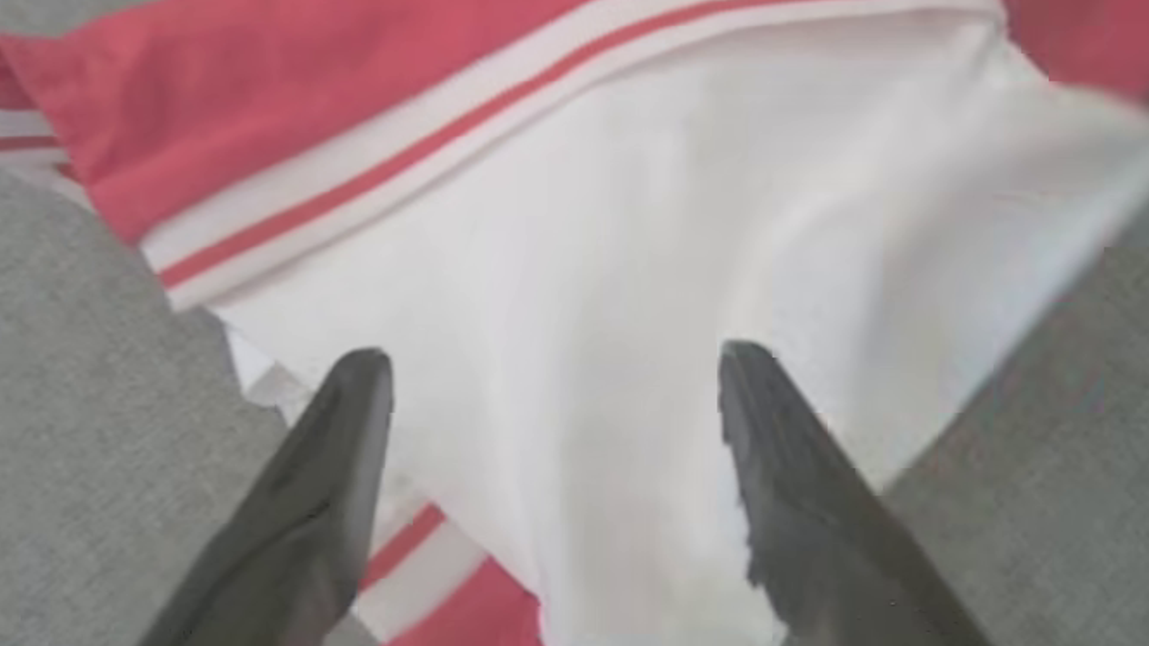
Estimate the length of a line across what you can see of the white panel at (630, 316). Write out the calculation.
Physical size ≈ 11.2 cm
Endpoints: (460, 530), (868, 18)
Apparent size = sqrt((868 - 460)^2 + (530 - 18)^2) = 655 px
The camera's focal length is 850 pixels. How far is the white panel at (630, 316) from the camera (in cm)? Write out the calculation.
Distance from the camera = focal length * physical size / apparent size = 850 * 11.2 / 655 = 14.5 cm
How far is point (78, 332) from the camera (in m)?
0.176
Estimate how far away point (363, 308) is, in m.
0.147
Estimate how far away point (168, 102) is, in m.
0.148
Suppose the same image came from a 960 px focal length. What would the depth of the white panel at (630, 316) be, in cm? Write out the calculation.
Distance from the camera = focal length * physical size / apparent size = 960 * 11.2 / 655 = 16.4 cm
